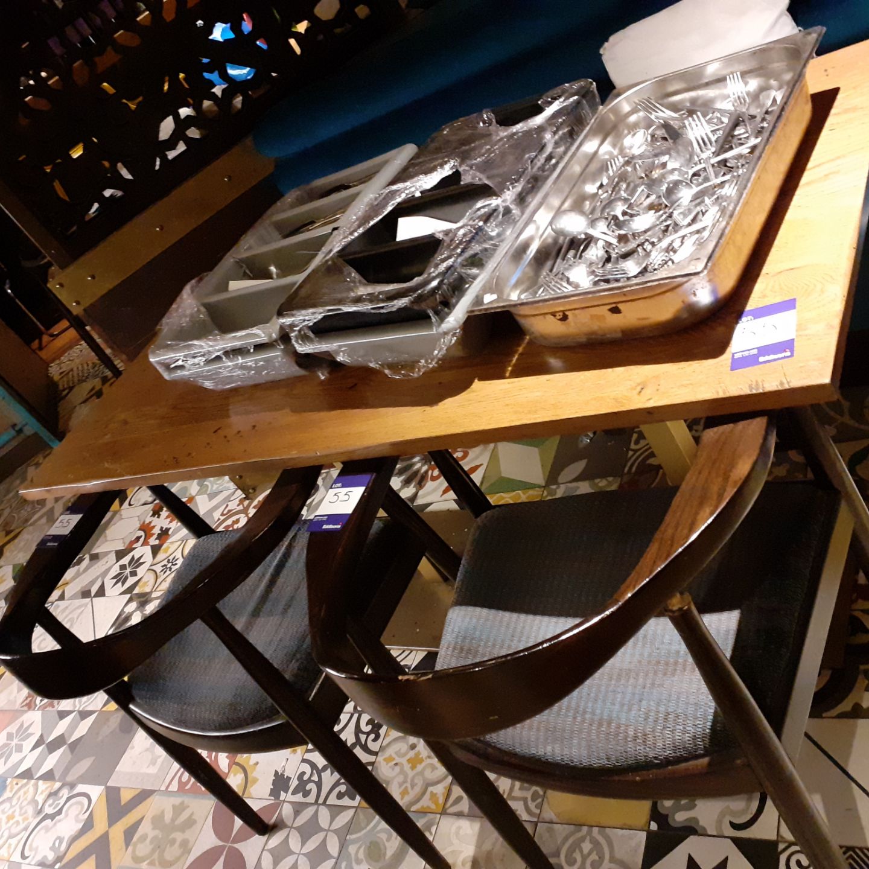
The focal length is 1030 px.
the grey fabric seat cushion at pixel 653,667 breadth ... 42.7 cm
